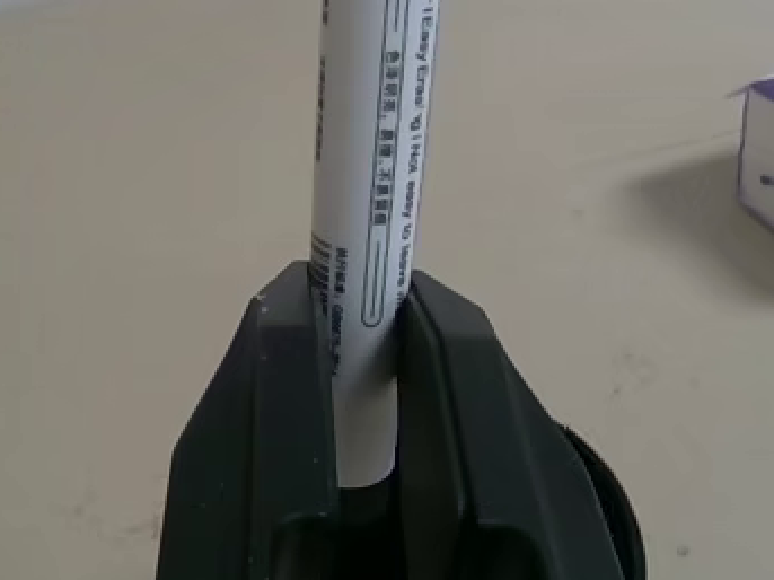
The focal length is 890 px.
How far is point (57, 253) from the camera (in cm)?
51.0
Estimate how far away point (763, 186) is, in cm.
38.5
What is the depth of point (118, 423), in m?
0.38
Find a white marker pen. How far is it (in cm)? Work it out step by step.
Location: (382, 48)
Edge pixels: (322, 64), (432, 69)
Span in pixels = √((432 - 322)² + (69 - 64)²) = 110 px
Physical span ≈ 1.4 cm
Depth = focal length × physical span / span in pixels = 890 × 1.4 / 110 = 11.3 cm
